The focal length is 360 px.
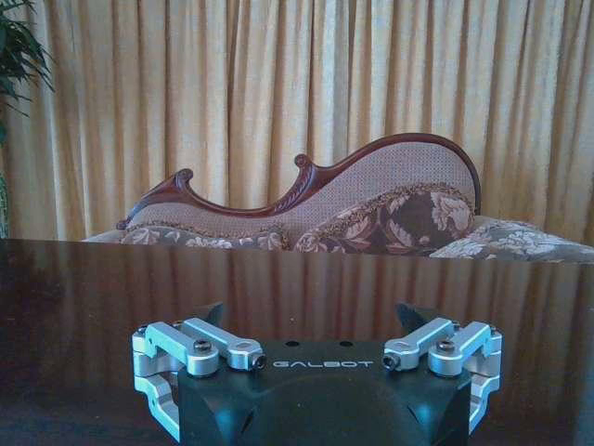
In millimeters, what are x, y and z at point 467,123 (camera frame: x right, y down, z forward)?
(1022, -597, 2116)

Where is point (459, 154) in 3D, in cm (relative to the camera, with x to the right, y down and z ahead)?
(74.7, -31.5, 161.9)

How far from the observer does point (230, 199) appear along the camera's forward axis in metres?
2.286

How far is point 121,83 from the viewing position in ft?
7.252

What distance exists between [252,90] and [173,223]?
1044 millimetres

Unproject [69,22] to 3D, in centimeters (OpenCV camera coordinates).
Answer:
(-134.6, -121.7, 216.7)

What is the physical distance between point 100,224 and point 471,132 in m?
2.369

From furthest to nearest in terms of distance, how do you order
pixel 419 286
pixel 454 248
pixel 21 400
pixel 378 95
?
1. pixel 378 95
2. pixel 454 248
3. pixel 419 286
4. pixel 21 400

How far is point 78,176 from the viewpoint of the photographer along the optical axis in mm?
2336

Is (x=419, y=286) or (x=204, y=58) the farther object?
(x=204, y=58)

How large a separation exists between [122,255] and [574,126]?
2552mm

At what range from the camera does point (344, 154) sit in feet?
7.123

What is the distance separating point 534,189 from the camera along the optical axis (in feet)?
6.914

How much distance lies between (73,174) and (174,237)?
131.0cm

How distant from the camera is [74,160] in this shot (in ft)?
7.642

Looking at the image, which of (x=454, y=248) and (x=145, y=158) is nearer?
(x=454, y=248)

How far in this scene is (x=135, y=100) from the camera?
87.33 inches

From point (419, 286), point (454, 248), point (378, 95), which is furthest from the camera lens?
point (378, 95)

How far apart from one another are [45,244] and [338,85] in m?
1.880

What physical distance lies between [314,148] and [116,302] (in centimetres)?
194.7

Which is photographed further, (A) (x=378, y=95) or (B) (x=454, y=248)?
(A) (x=378, y=95)

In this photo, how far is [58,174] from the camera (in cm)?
229.1

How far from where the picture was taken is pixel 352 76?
2.129 metres
